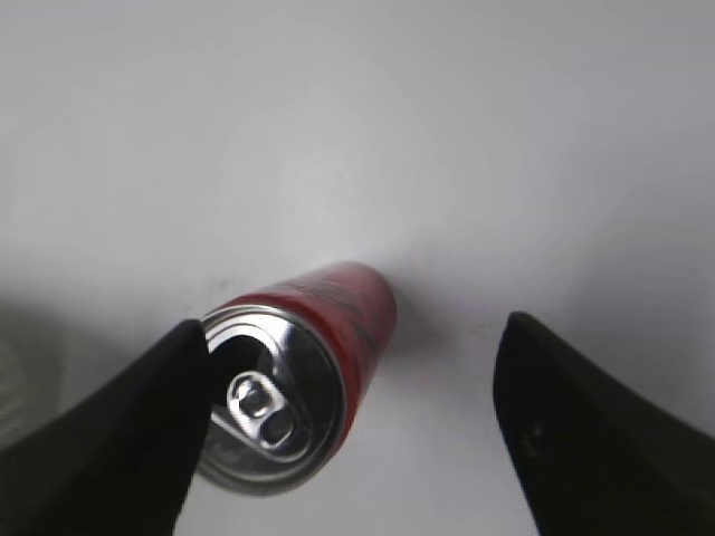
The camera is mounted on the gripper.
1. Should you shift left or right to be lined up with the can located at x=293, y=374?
left
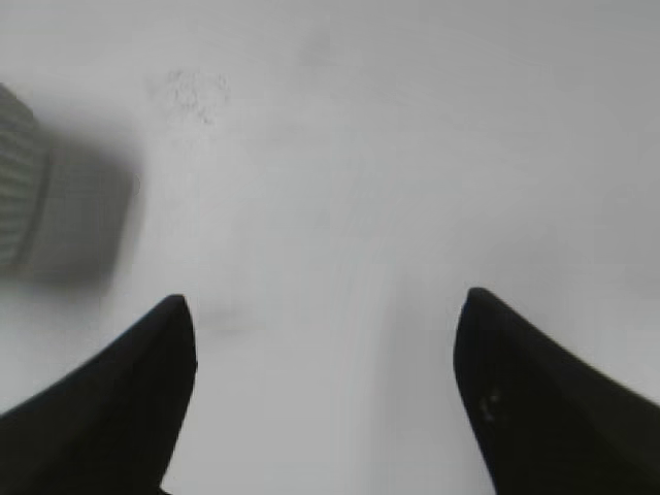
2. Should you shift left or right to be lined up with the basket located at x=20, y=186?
left
